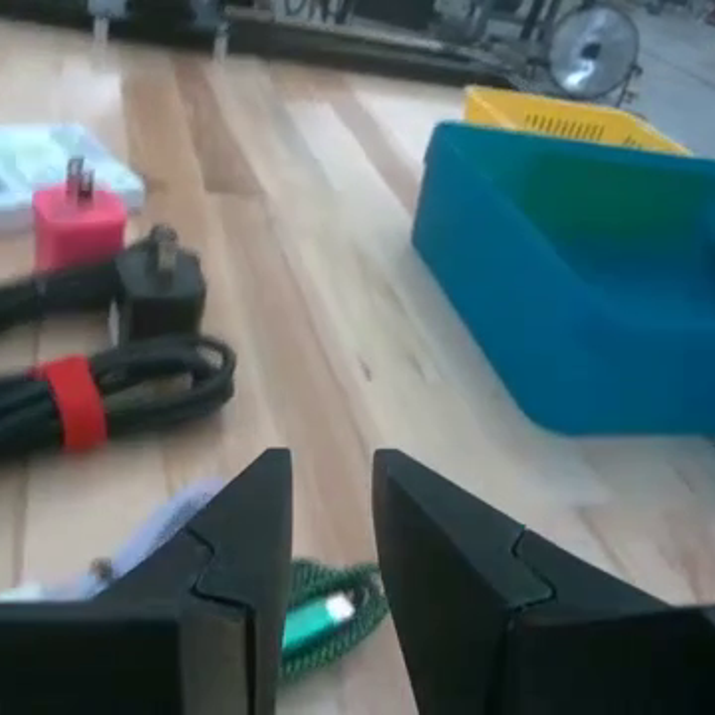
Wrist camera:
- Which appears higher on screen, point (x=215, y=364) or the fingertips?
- point (x=215, y=364)
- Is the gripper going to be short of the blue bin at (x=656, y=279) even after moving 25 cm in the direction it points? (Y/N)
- Y
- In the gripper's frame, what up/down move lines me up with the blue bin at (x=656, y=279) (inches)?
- down by 1.6 in
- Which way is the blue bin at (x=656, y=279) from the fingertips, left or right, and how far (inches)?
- right by 9.4 in
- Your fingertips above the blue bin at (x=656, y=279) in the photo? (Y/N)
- N
